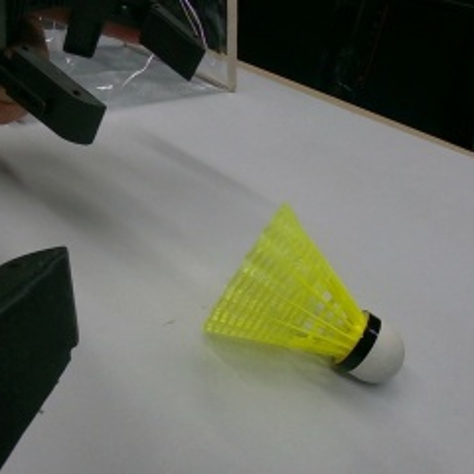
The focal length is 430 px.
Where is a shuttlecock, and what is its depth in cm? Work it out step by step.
Position in the image: (285, 307)
Edges: (242, 265), (400, 366)
Span in the image = √((400 - 242)² + (366 - 265)²) = 188 px
Physical span ≈ 8.0 cm
Depth = focal length × physical span / span in the image = 430 × 8.0 / 188 = 18.3 cm
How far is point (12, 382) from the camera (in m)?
0.07
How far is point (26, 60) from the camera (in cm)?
17.9
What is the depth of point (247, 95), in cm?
49.0
